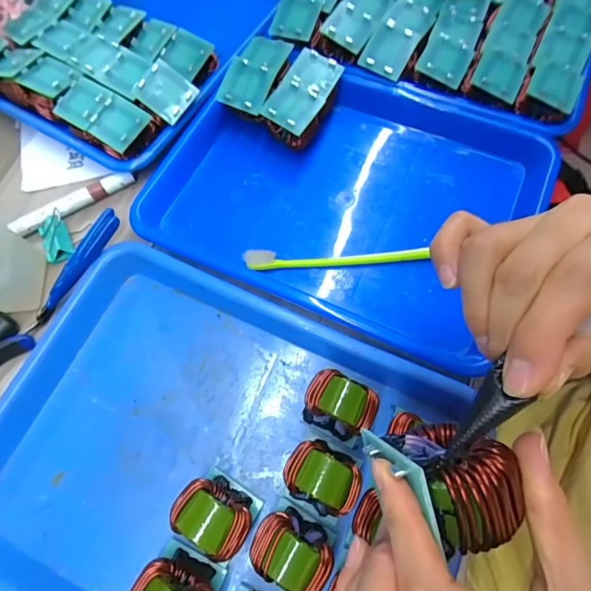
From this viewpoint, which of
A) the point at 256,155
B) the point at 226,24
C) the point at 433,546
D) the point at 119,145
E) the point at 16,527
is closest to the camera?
the point at 433,546

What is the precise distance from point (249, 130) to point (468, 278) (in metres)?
0.332

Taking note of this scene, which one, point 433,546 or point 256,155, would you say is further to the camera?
point 256,155

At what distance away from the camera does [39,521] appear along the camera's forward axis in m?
0.288

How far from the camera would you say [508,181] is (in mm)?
394

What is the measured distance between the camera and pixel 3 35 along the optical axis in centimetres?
42.5

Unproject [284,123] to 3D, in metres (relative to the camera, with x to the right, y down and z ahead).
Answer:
(-0.010, -0.156, 0.367)

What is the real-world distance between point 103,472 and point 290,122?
0.325 meters

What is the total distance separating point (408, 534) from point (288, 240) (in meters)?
0.274

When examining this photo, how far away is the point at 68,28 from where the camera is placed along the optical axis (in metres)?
0.430

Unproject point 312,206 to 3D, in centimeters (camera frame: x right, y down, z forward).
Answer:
(1.6, -8.5, 38.3)

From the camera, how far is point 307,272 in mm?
357

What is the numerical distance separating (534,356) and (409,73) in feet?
1.233

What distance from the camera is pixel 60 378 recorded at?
0.318 meters

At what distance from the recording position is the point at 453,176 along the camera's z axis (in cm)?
39.6

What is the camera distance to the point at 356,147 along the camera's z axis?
1.344ft

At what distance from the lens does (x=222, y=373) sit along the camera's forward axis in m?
0.323

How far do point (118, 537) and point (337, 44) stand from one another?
0.481 metres

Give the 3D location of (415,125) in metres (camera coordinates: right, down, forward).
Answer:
(0.122, -0.173, 0.412)

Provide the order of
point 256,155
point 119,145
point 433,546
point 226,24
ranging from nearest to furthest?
point 433,546
point 119,145
point 256,155
point 226,24

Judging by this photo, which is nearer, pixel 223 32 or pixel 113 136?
pixel 113 136

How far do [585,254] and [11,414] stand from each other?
14.36 inches

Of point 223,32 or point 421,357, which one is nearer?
point 421,357
